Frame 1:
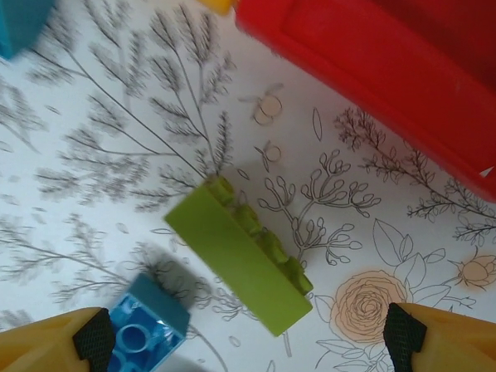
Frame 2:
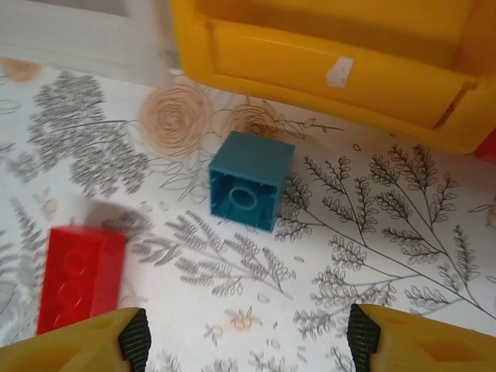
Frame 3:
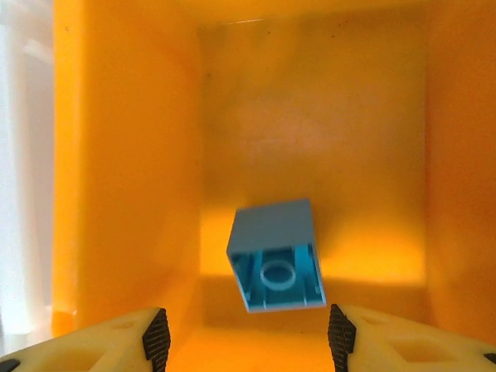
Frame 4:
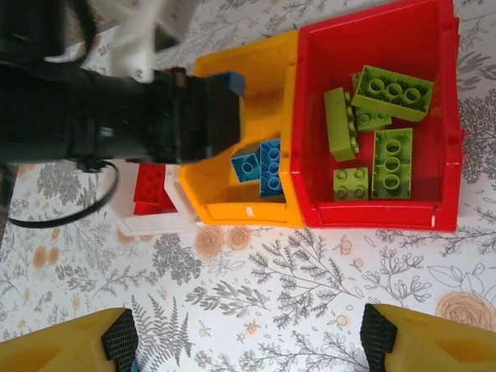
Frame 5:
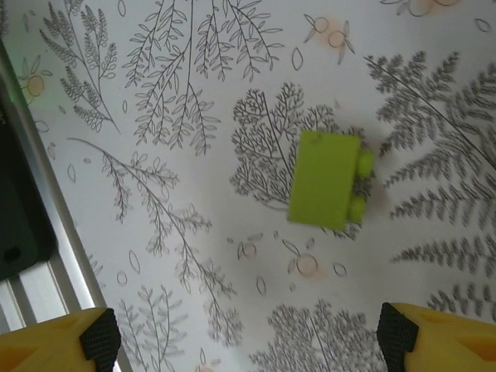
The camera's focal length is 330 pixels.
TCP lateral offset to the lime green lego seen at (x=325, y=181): right by 2.6 centimeters
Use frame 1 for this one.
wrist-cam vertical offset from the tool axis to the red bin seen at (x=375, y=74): up by 6.4 centimeters
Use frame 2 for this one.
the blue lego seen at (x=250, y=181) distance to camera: 14.2 centimeters
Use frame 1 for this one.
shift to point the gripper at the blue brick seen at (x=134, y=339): left by 4.7 centimeters and down by 3.9 centimeters
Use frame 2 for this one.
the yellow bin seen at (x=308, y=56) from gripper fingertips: 9.2 centimeters
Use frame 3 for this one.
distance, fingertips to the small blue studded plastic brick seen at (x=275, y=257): 3.1 centimeters
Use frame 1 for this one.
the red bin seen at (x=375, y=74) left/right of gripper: right
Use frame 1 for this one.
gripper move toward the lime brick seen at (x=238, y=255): left by 0.3 centimeters, up by 0.3 centimeters and forward by 2.8 centimeters
